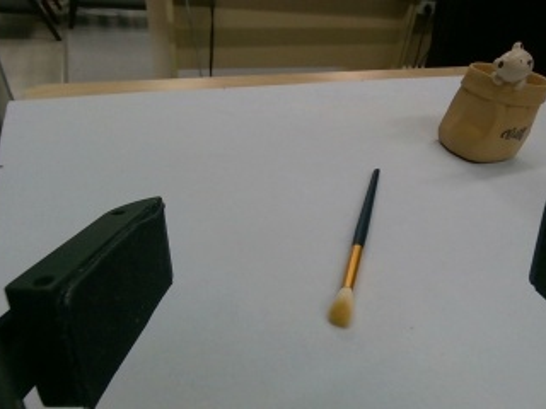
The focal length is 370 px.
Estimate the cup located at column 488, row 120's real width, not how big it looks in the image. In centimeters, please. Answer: 7.5cm.
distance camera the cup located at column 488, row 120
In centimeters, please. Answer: 32.8cm.
